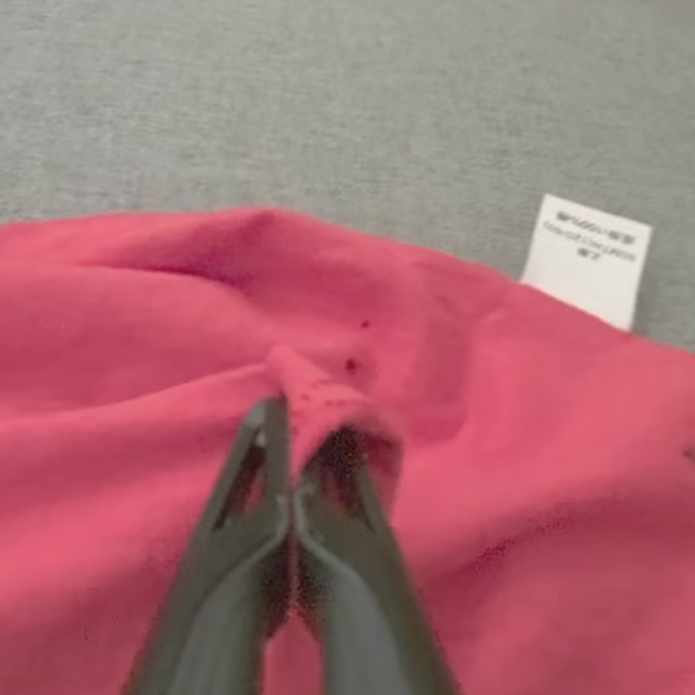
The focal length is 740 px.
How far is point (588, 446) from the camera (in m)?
0.13
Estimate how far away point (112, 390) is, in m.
0.13
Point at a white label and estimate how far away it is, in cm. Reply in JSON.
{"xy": [586, 242], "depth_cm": 17.3}
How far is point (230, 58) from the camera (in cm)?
21.3
